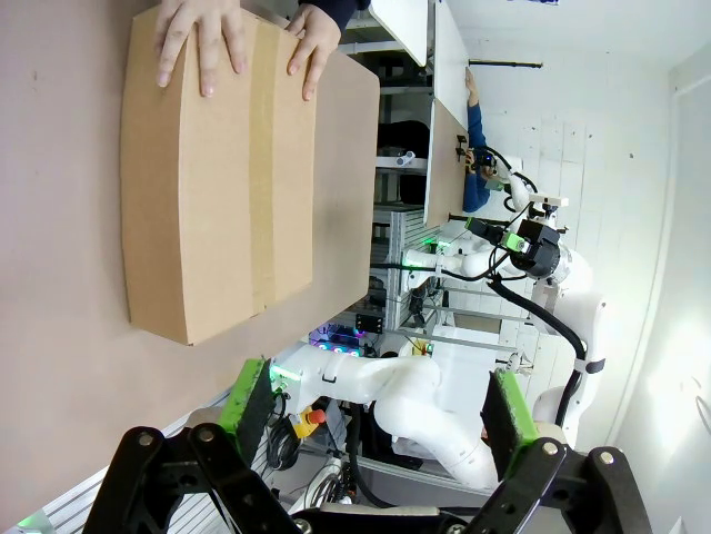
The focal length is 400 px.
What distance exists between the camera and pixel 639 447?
244.6 cm

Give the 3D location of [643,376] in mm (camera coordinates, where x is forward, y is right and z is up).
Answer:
(2632, 2357, -849)

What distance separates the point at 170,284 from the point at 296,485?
3.204 feet

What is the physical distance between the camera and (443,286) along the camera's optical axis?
2728 millimetres

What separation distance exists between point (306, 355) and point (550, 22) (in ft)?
8.55

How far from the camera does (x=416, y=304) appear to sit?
2.13m

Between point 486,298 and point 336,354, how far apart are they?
7.691 ft

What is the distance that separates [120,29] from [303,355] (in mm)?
774

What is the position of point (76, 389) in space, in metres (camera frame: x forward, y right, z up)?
(0.345, -0.299, -0.125)

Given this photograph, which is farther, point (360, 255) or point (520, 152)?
point (520, 152)

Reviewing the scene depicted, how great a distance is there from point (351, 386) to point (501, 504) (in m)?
0.84

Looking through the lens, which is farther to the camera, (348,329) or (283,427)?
(348,329)

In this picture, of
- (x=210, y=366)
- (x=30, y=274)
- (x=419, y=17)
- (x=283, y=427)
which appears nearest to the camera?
(x=30, y=274)

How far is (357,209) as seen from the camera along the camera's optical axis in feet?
3.18

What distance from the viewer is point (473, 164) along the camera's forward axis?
8.085ft

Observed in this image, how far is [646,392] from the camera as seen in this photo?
8.348ft

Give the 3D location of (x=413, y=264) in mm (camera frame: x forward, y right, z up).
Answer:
(1901, 275, 41)

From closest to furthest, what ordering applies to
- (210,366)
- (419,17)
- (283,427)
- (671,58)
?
(210,366) < (283,427) < (419,17) < (671,58)

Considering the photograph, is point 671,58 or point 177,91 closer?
point 177,91

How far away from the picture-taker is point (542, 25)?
7.052ft

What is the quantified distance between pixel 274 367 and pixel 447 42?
1.79m

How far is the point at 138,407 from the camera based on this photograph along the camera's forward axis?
0.43 meters

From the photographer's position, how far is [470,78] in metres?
2.34
